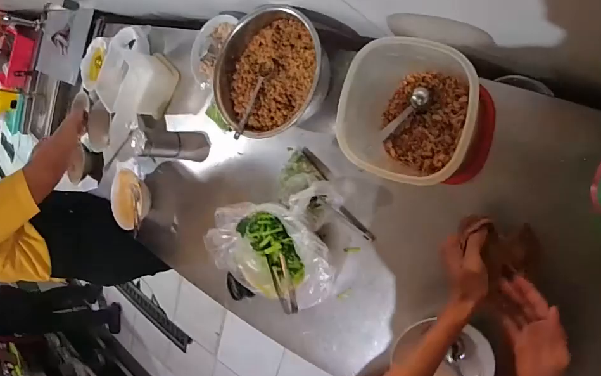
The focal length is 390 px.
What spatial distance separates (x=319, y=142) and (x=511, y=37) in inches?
15.56

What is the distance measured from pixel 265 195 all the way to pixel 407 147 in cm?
33.1

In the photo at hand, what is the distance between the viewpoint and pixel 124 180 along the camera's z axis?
1010 mm

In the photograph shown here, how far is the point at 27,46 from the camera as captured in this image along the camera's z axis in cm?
179.7

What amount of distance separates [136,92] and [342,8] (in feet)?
1.996

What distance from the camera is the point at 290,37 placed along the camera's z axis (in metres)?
0.656

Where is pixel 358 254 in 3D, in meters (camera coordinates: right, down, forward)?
(0.103, 0.118, 0.683)

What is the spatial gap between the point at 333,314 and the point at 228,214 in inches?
10.97

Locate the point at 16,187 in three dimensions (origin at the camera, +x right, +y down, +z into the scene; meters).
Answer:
(-0.681, 0.019, 0.757)

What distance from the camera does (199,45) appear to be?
2.612 feet

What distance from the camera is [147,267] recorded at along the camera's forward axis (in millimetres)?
2497

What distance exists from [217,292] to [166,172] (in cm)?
33.7

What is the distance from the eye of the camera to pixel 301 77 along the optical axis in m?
0.649

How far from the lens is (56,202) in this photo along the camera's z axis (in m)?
2.373

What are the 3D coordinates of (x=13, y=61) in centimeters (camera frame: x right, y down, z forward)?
(-172.0, -70.0, 177.0)

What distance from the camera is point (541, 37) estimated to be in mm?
433

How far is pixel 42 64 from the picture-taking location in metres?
1.546
